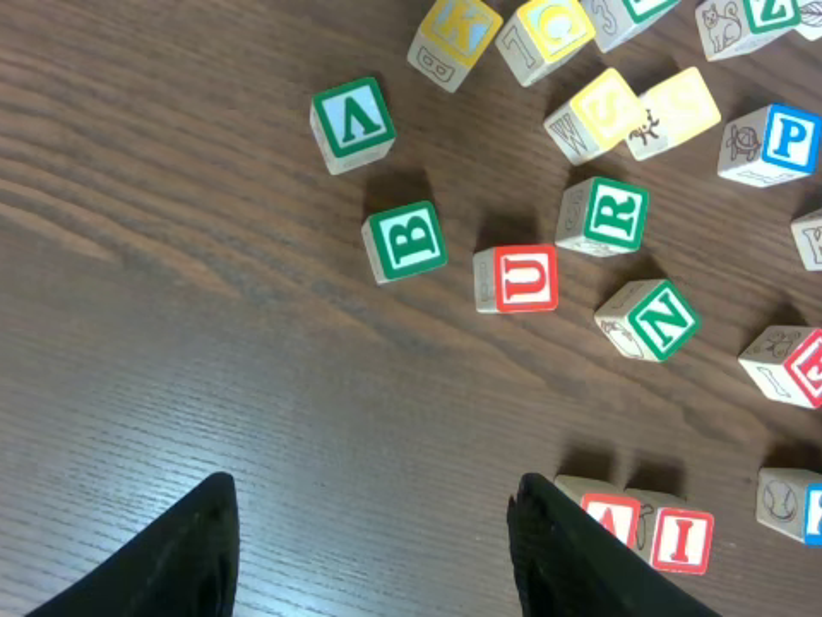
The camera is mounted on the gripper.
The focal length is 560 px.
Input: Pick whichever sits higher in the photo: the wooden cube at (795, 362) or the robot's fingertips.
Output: The wooden cube at (795, 362) is higher in the photo.
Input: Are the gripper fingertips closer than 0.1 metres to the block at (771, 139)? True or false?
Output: False
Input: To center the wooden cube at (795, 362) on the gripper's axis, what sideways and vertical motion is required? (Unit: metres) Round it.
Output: The sideways and vertical offset from the gripper's axis to the wooden cube at (795, 362) is 0.21 metres to the right and 0.07 metres down.
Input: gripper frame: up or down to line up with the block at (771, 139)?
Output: In the gripper frame, the vertical direction toward the block at (771, 139) is up.
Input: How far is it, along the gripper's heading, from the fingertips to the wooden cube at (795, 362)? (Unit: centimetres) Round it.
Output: The remaining forward travel before the fingers are even with the wooden cube at (795, 362) is 16 centimetres.
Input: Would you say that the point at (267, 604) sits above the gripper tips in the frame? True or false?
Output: False.
